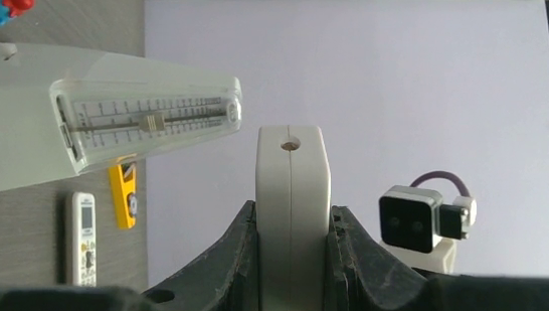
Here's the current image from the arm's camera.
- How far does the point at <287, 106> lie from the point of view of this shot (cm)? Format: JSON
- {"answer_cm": 92.4}
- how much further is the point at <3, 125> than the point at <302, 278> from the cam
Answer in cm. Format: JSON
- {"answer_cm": 20.5}
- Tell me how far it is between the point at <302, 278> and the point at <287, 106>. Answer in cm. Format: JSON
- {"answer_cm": 81.7}
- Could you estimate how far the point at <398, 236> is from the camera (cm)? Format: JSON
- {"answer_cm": 31.8}
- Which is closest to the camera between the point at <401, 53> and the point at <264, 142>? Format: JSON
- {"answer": "point at <264, 142>"}
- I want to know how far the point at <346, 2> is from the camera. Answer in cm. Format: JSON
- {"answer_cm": 96.2}
